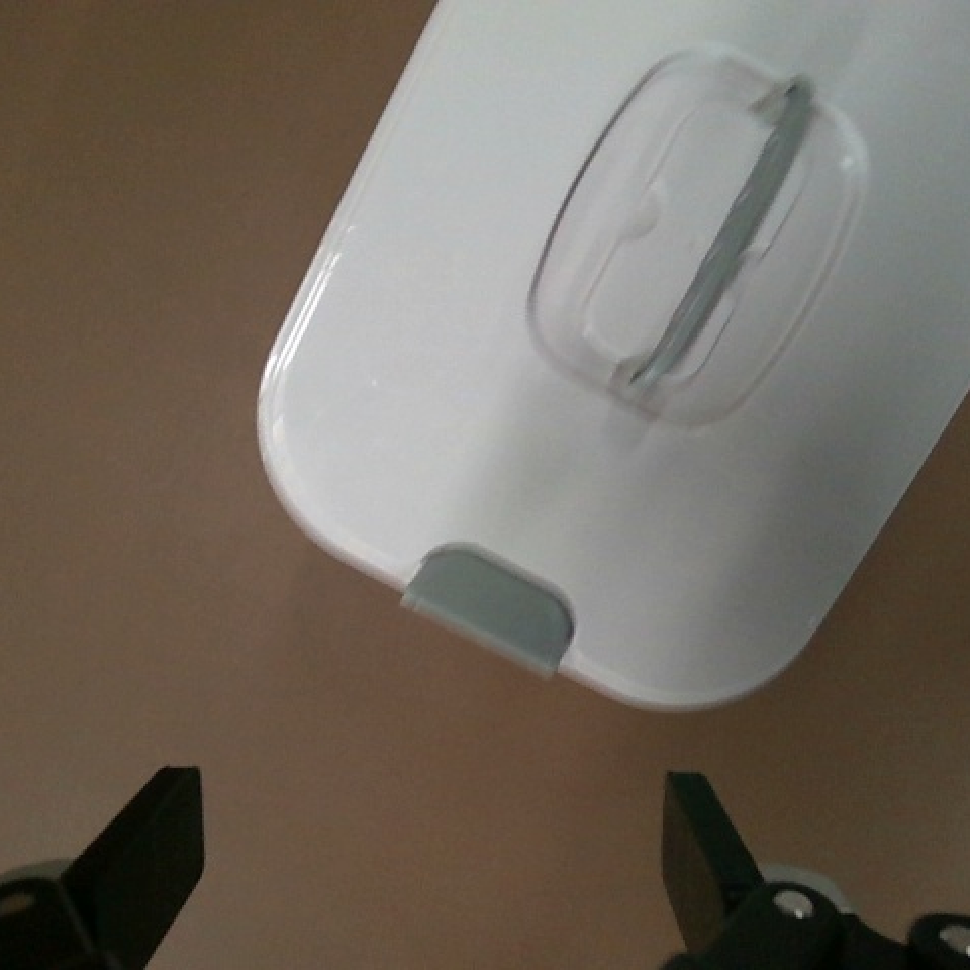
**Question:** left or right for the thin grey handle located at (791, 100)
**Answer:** right

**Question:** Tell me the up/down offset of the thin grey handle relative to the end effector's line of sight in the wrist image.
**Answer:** up by 0.188 meters

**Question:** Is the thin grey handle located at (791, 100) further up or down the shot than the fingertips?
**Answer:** up

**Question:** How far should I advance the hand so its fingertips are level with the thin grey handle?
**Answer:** 0.120 meters

